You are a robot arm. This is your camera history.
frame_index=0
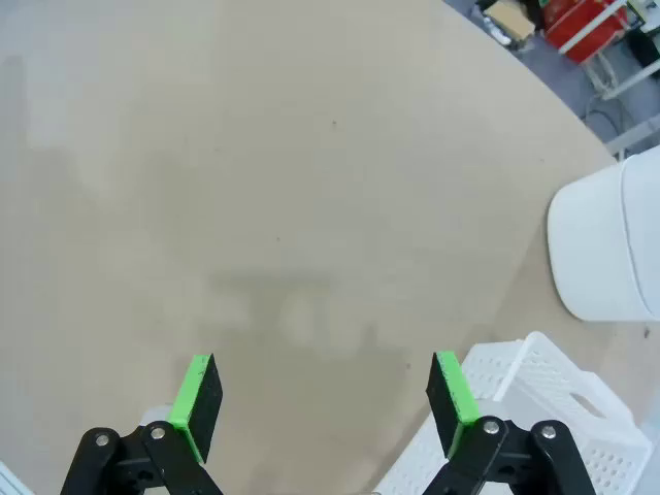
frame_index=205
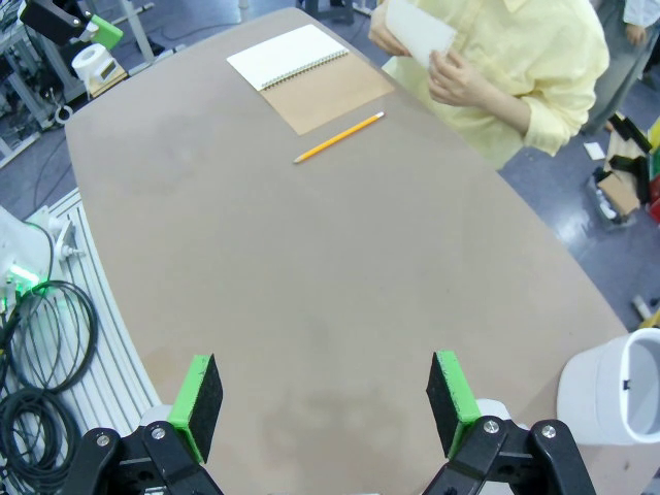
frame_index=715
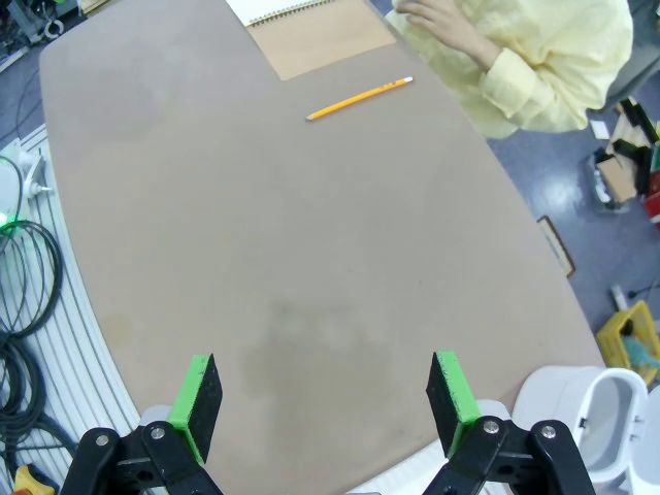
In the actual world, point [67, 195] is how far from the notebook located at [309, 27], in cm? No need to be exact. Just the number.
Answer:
46
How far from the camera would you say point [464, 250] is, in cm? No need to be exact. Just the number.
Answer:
47
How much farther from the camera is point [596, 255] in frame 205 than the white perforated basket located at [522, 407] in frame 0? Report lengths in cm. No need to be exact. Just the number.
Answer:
123
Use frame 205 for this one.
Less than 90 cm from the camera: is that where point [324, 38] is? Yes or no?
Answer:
yes
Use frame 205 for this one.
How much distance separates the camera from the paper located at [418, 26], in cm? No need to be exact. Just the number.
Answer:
57
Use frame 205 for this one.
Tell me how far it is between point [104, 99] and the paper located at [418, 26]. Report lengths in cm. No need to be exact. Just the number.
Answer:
64
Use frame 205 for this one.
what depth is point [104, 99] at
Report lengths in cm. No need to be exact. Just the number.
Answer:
64
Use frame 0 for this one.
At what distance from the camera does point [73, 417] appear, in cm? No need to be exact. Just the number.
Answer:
21
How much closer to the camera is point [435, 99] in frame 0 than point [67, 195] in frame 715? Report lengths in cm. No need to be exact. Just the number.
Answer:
15
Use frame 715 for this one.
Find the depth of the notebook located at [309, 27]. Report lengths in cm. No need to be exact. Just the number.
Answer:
53
